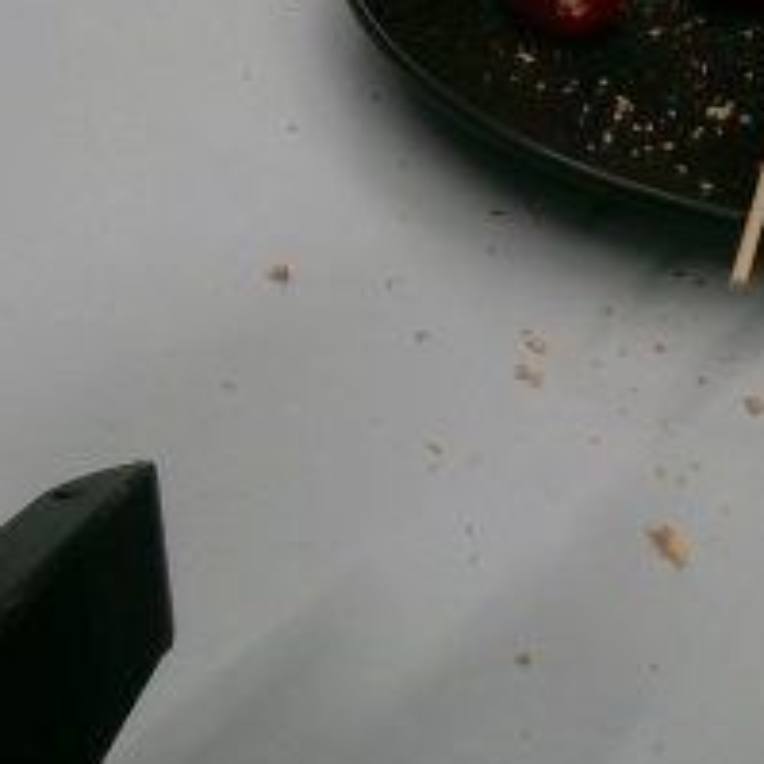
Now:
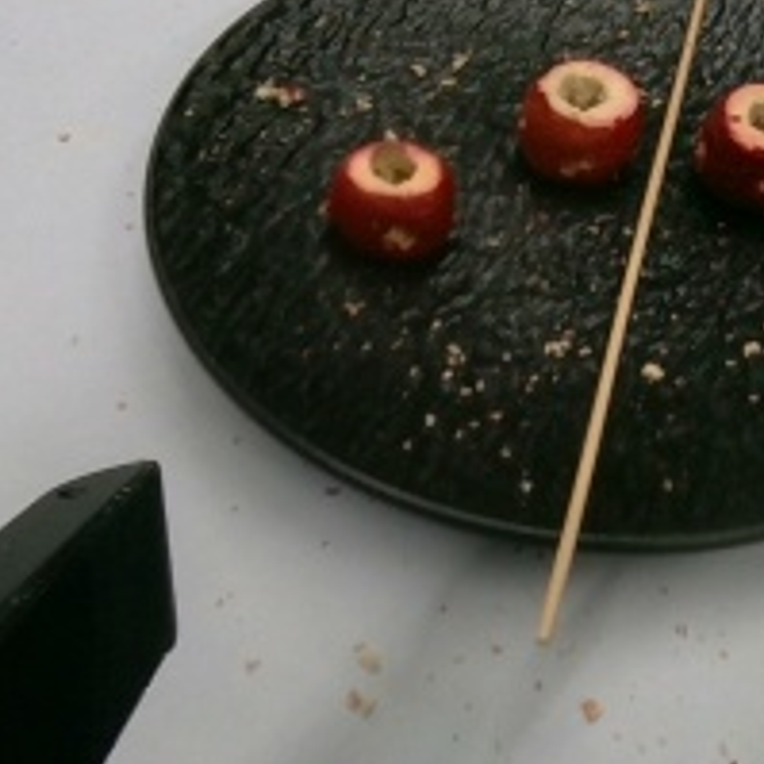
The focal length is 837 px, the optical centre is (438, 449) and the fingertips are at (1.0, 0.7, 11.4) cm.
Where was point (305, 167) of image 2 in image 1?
out of view
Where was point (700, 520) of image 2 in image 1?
out of view
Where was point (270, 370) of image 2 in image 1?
[458, 77]
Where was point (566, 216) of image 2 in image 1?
[722, 22]
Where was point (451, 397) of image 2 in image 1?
[623, 129]
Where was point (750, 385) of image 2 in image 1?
out of view
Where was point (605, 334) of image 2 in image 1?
out of view
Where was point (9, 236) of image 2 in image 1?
out of view
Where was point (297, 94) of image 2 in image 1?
out of view
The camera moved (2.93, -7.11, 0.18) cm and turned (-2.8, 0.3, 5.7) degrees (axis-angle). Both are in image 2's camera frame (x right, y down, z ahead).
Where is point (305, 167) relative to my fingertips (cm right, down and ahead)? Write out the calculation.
In image 1: out of view, so can't triangulate
Estimated depth ≈ 21.2 cm
Right of the camera = (x - centre x) · depth / focal length = (305 - 438) · 21.2 / 837 = -3.4 cm
Down from the camera = (y - centre y) · depth / focal length = (167 - 449) · 21.2 / 837 = -7.1 cm
Offset = (right, down, depth) - fingertips = (-3.4, -7.1, 21.2) - (1.0, 0.7, 11.4) = (-4.4, -7.8, 9.8) cm
If I closed now, would that point be between the fingertips? no
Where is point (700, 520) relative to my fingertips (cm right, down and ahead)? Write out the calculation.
In image 1: out of view, so can't triangulate
Estimated depth ≈ 15.2 cm
Right of the camera = (x - centre x) · depth / focal length = (700 - 438) · 15.2 / 837 = 4.8 cm
Down from the camera = (y - centre y) · depth / focal length = (520 - 449) · 15.2 / 837 = 1.3 cm
Offset = (right, down, depth) - fingertips = (4.8, 1.3, 15.2) - (1.0, 0.7, 11.4) = (3.8, 0.6, 3.8) cm
If I closed now, would that point be between the fingertips? no
